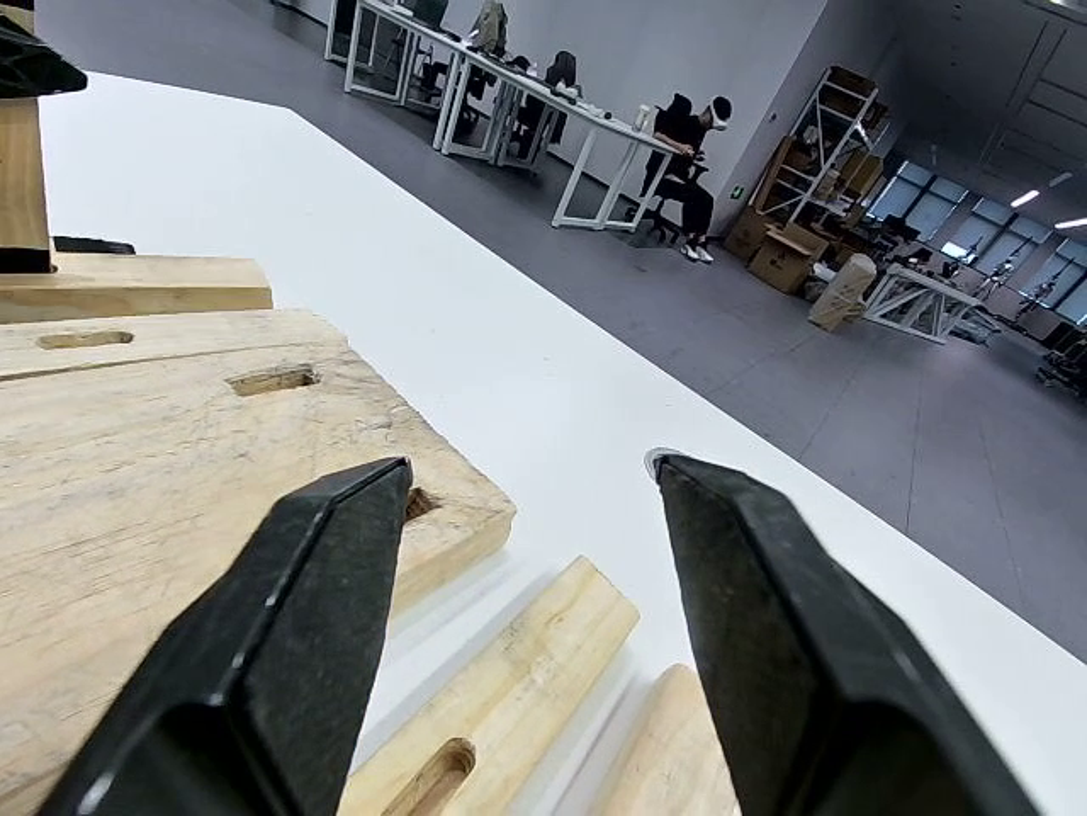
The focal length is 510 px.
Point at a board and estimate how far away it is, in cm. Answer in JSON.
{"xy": [462, 757], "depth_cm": 14.7}
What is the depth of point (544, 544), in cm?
24.8
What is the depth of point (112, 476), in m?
0.163
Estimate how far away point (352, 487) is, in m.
0.080
